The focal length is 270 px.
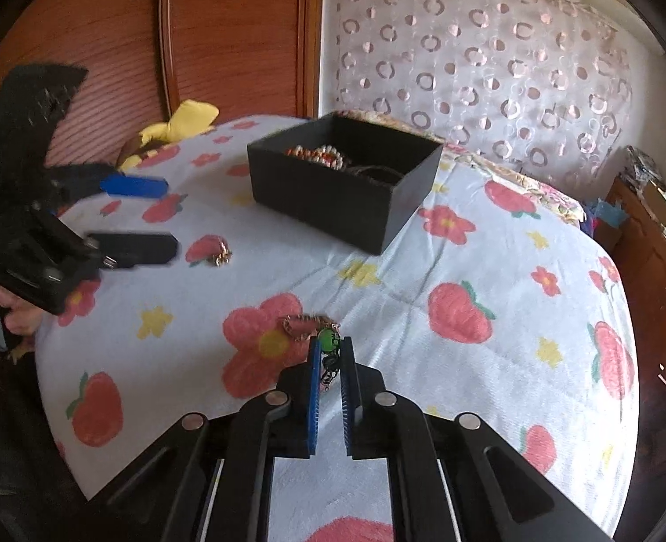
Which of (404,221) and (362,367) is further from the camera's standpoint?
(404,221)

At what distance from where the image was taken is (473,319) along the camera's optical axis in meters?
0.155

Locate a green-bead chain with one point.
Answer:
[330, 341]

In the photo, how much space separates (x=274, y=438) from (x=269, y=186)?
0.613ft

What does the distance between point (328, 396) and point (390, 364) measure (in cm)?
3.7

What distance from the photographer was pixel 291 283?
170 mm

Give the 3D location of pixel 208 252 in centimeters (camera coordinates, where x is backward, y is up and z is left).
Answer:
(-18.7, 1.4, 9.3)

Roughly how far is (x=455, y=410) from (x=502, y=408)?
31 millimetres

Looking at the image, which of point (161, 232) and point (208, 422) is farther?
point (161, 232)

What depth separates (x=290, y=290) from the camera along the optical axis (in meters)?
0.166

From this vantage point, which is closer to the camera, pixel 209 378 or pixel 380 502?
pixel 380 502

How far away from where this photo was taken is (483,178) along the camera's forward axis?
0.999ft

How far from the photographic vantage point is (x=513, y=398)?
0.117 metres

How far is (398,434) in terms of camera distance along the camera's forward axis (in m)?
0.060

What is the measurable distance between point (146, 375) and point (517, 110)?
84.64 inches

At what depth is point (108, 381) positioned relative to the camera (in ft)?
0.362

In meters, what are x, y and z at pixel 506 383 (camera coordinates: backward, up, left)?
(-0.124, -0.065, -0.102)

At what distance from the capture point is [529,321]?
0.505 feet
